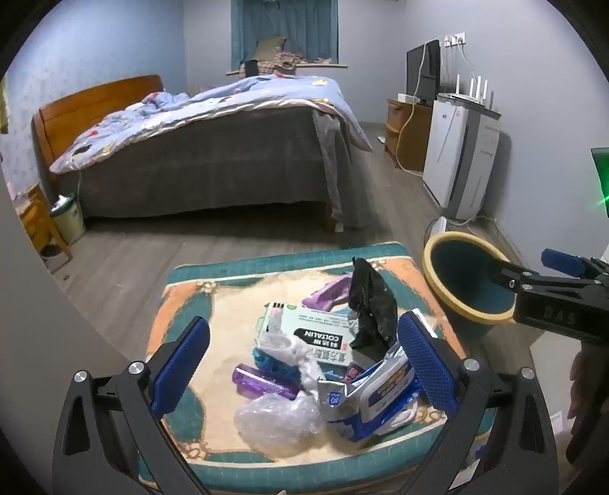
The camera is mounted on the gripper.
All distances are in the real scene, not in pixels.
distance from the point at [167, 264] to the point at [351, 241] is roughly 74 cm
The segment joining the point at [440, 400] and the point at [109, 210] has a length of 155 cm.
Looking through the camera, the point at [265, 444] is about 20 cm away.
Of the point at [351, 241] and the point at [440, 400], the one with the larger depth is the point at [351, 241].
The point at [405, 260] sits 46 cm from the camera.
